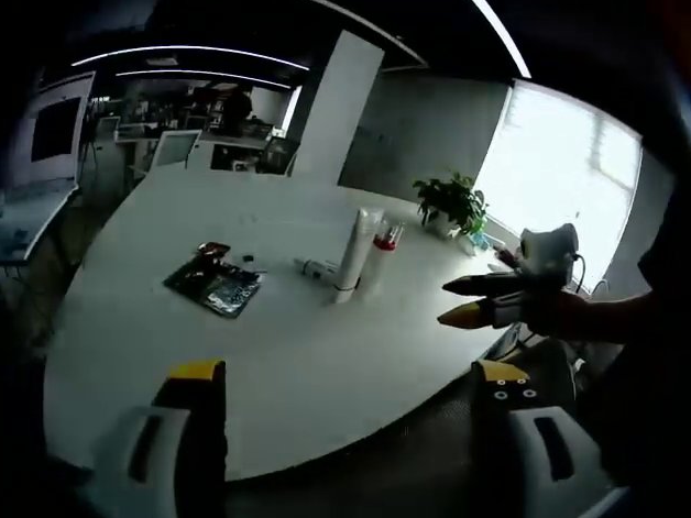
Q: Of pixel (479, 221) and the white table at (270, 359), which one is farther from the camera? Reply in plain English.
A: Comparing the white table at (270, 359) with pixel (479, 221), the object at greater depth is pixel (479, 221).
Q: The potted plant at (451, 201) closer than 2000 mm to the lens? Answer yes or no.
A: Yes.
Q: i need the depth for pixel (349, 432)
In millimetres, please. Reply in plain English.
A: Pixel (349, 432) appears at a camera distance of 219 mm.
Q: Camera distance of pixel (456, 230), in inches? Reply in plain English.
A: From where the picture was taken, pixel (456, 230) is about 43 in away.
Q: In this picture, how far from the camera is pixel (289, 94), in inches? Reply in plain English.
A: Pixel (289, 94) lies at roughly 151 in from the camera.
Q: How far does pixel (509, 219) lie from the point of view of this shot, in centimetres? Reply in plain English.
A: The camera is separated from pixel (509, 219) by 197 cm.
